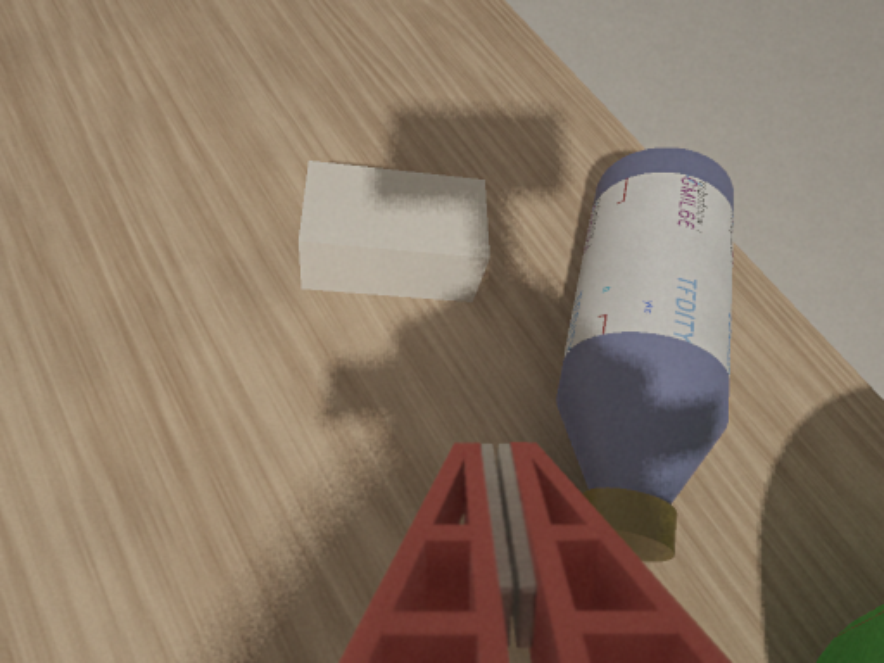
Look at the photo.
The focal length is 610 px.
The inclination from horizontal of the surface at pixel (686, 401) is 29 deg.
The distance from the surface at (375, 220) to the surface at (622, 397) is 11.2 cm.
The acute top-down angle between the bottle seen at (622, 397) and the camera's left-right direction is 75 deg.
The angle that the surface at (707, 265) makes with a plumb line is 74 deg.
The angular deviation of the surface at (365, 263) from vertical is 0 deg.
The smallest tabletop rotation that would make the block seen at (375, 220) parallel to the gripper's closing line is 0 deg.
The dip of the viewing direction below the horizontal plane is 59 deg.
